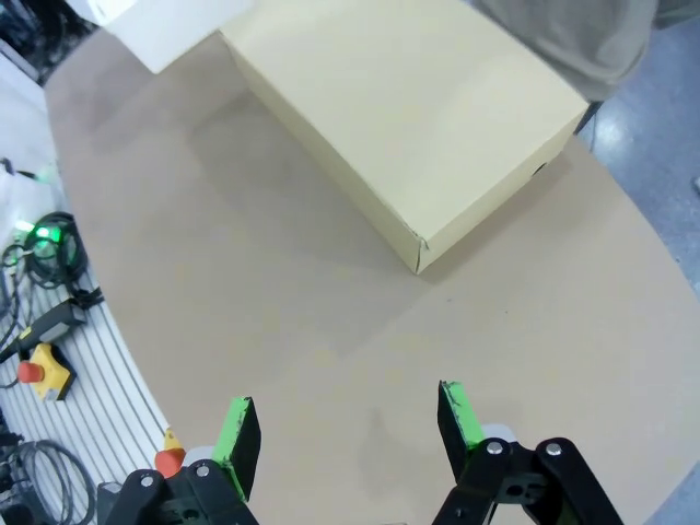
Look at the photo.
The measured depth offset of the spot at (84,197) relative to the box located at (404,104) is 18.0 centimetres.
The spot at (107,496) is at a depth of 49.6 centimetres.
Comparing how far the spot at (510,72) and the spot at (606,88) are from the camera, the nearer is the spot at (510,72).
